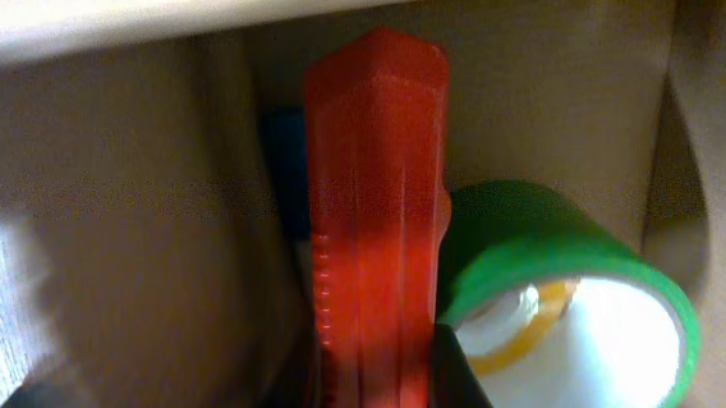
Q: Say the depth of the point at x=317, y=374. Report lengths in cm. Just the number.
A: 7.2
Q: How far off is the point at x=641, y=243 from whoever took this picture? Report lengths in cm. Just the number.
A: 16.2
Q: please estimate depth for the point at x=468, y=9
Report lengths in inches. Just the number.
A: 4.8
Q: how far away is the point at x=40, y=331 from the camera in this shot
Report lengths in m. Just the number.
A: 0.155
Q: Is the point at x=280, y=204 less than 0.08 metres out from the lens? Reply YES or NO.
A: NO
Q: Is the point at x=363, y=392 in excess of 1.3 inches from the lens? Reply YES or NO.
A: YES
